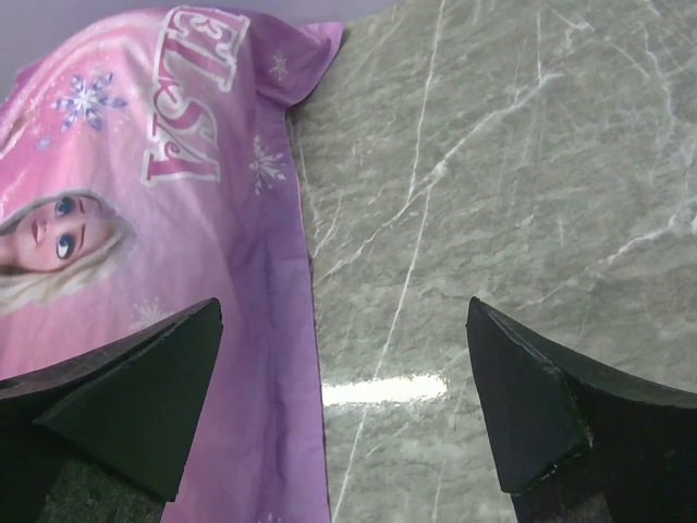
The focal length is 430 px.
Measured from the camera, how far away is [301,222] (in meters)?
0.470

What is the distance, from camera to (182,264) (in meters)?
0.348

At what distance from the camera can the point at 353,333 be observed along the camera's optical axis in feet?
1.309

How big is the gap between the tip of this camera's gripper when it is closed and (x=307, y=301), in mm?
282

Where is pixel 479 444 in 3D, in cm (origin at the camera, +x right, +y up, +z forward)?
(9.3, -14.1, 32.4)

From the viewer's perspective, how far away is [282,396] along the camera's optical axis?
0.396m

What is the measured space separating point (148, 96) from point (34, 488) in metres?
0.391

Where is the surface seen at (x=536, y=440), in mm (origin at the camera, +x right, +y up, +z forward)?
(39, -39, 92)

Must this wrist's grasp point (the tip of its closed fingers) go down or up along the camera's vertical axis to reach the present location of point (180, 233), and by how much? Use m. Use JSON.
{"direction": "up", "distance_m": 0.040}

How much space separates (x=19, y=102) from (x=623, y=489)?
0.518 meters

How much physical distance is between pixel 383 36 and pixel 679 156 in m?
0.357

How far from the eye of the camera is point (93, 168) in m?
0.343

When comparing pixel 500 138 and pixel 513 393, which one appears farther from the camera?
pixel 500 138

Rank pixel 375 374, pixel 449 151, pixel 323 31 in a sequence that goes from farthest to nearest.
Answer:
pixel 323 31 → pixel 449 151 → pixel 375 374

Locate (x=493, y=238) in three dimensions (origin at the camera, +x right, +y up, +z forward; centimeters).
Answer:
(12.2, 1.9, 38.2)

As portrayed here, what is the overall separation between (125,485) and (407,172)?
0.393 meters

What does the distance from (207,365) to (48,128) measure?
1.139 ft

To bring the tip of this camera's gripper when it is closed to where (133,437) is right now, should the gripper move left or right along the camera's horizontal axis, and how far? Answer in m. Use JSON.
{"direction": "left", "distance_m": 0.044}

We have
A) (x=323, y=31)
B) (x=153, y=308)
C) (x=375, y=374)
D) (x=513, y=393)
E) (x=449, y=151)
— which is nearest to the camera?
(x=513, y=393)

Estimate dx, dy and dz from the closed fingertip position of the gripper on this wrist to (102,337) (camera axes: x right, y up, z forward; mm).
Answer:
(-174, -36, 149)

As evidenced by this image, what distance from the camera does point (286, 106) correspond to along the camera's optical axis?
1.746 feet

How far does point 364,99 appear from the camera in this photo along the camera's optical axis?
50.8 cm

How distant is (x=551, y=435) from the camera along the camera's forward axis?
0.085 metres

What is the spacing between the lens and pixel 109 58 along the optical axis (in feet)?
1.284

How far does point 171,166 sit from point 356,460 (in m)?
0.297

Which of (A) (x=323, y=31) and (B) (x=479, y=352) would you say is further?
(A) (x=323, y=31)

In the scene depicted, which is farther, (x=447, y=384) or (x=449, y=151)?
(x=449, y=151)
